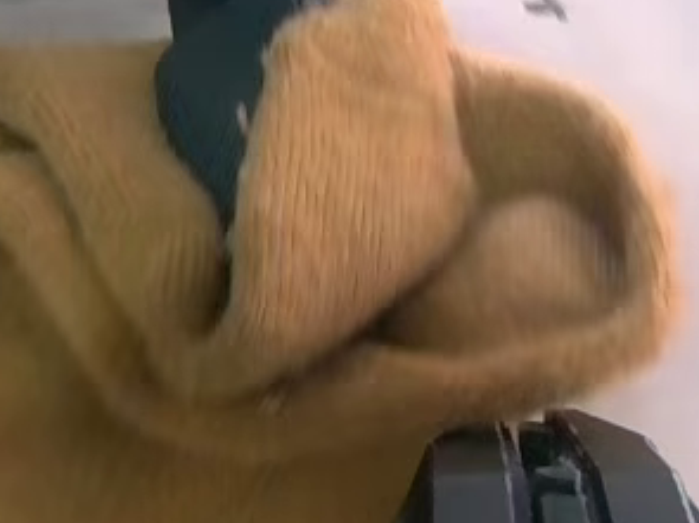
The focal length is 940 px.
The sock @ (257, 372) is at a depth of 3.6 in.
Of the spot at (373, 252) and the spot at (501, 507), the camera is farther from the spot at (373, 252).
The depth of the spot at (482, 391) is 3.5 in.
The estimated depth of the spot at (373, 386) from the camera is 3.7 in.
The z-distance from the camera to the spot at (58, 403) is 4.1 in.
